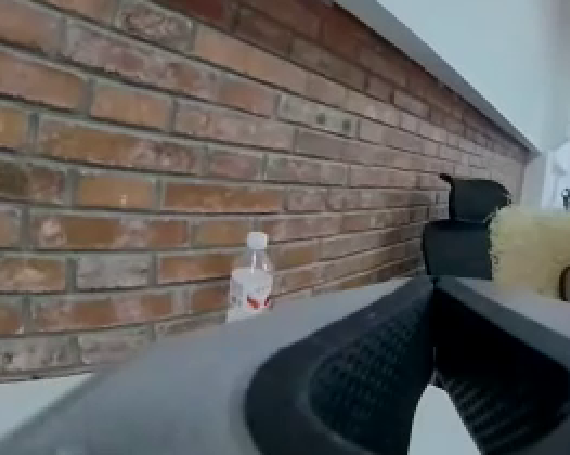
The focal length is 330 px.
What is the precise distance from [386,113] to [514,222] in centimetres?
75.6

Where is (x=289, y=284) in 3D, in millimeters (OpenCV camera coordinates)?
(7, 124, 766)

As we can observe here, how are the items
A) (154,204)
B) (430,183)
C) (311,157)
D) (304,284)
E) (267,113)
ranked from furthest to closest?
(430,183) > (304,284) > (311,157) > (267,113) > (154,204)

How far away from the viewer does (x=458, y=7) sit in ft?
2.18

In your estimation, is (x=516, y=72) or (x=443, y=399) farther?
(x=516, y=72)

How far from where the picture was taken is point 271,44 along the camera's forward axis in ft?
1.80

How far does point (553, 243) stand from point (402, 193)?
2.907ft

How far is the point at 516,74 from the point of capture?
116.5cm

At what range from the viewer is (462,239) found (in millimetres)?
943

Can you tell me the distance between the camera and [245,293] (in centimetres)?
59.0

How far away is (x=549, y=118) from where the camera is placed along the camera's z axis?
2109mm

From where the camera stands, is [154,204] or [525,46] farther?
[525,46]

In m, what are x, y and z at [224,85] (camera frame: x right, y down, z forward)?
(-0.110, -0.221, 0.531)

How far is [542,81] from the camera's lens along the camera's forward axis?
5.446 feet

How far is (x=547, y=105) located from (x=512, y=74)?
1317 mm

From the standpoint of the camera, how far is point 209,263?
24.43 inches

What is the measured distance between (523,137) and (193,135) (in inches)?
77.57

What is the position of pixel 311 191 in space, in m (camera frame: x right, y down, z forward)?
(0.054, -0.075, 0.728)

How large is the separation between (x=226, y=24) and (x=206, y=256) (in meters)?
0.38

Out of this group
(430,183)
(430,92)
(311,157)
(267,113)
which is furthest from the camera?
(430,183)

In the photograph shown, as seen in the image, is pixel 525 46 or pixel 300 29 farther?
pixel 525 46

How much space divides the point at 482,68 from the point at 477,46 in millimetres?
93

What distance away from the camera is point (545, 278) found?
13.8cm
